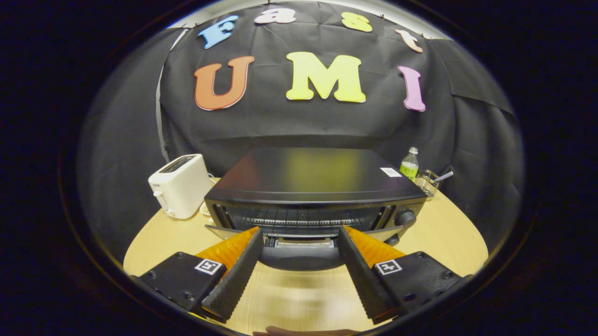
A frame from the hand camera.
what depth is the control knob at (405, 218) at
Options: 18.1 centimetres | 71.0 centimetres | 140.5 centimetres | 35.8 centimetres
18.1 centimetres
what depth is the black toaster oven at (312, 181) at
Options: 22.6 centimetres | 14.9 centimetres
22.6 centimetres
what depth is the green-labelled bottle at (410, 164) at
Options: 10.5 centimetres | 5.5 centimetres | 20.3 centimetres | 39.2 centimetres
39.2 centimetres
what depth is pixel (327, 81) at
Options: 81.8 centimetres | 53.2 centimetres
53.2 centimetres
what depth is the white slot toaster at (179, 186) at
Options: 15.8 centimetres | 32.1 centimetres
32.1 centimetres
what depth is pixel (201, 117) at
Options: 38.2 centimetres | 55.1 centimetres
55.1 centimetres
